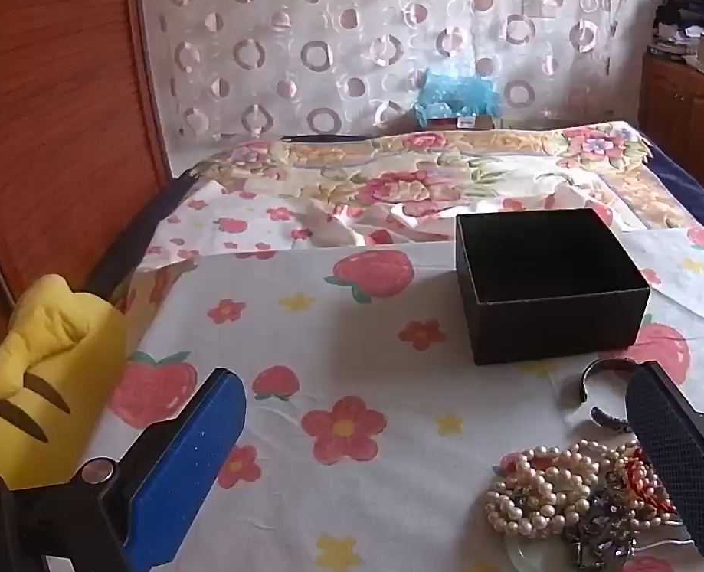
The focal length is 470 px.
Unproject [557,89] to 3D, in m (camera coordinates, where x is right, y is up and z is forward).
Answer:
(0.952, 0.925, 1.934)

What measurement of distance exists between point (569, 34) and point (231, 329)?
2123mm

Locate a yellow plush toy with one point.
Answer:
[40, 390]

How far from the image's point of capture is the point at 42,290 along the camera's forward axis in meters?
0.517

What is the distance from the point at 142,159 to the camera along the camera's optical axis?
3.939 ft

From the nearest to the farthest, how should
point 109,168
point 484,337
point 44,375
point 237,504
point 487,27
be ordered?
point 237,504
point 484,337
point 44,375
point 109,168
point 487,27

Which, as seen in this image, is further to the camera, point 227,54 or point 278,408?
point 227,54

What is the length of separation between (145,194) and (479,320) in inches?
46.12

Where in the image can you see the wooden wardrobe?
[18,23]

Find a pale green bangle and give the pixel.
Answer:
(550, 567)

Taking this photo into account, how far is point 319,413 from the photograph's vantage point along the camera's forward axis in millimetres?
312

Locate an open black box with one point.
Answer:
(550,295)

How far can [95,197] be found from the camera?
3.200 ft

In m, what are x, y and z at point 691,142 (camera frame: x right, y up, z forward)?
(1.443, 0.599, 1.571)

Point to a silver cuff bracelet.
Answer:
(600, 379)

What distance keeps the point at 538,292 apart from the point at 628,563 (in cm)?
23.7

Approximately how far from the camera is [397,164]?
1.354 m

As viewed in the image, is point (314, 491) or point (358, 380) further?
point (358, 380)

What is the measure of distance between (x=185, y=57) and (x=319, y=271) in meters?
1.998

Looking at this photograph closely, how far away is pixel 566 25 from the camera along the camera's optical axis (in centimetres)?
175.7

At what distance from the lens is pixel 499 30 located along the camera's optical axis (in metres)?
1.842

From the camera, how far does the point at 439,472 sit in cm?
26.2
